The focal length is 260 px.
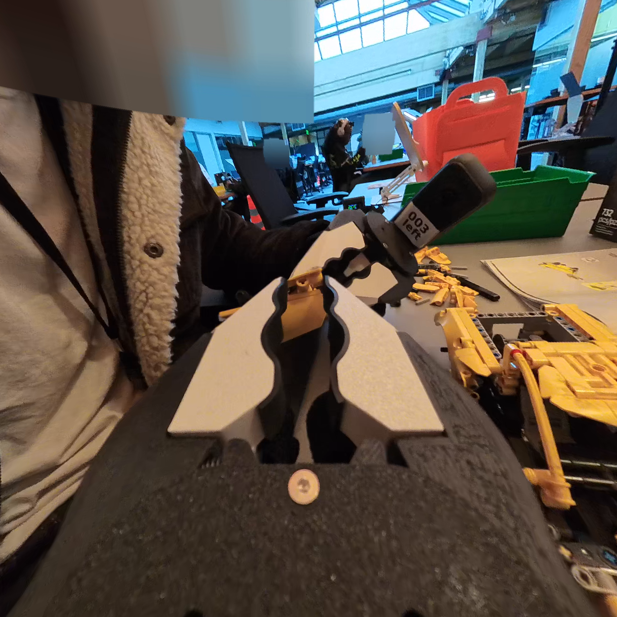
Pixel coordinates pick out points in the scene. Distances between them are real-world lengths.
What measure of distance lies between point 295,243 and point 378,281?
0.611 feet

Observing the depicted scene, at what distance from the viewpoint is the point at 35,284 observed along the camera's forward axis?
0.680ft

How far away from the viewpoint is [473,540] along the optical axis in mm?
43

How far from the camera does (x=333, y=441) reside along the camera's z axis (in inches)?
7.98

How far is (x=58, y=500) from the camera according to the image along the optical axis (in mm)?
213

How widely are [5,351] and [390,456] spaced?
26.9 centimetres

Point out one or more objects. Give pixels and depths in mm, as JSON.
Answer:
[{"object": "partly built yellow car", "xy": [534, 363], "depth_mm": 158}, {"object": "green bin", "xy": [521, 203], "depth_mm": 459}, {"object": "instruction booklet", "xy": [560, 277], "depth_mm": 350}]

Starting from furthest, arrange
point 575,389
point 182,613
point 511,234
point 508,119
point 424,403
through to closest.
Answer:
point 508,119
point 511,234
point 575,389
point 424,403
point 182,613

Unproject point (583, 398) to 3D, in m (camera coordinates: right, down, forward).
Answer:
(0.143, 0.047, 0.134)

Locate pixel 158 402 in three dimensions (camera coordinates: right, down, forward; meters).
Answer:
(-0.040, 0.025, 0.070)

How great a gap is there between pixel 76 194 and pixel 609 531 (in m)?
0.421

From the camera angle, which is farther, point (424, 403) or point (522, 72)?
point (522, 72)

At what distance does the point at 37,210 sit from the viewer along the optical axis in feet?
0.684

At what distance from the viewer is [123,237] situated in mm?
235

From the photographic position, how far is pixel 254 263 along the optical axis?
0.412m

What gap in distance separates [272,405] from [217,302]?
1.525ft

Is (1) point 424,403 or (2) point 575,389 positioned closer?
(1) point 424,403

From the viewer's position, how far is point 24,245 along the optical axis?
0.653ft
